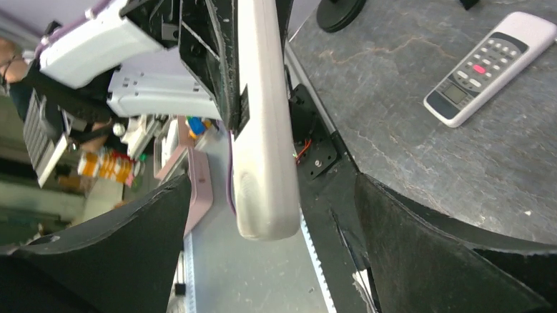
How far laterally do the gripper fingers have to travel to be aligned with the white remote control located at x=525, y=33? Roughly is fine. 26 cm right
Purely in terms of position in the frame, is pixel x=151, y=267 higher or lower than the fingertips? lower
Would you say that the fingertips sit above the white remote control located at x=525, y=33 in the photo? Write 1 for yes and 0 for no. 0
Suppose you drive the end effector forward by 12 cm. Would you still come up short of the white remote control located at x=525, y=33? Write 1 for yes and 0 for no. 1
